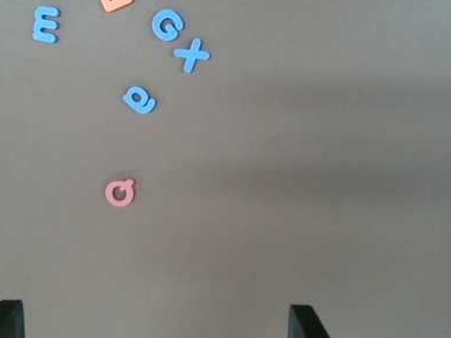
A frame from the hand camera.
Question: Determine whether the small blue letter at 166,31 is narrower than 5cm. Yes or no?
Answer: yes

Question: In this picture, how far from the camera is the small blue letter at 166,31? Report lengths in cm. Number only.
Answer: 48.8

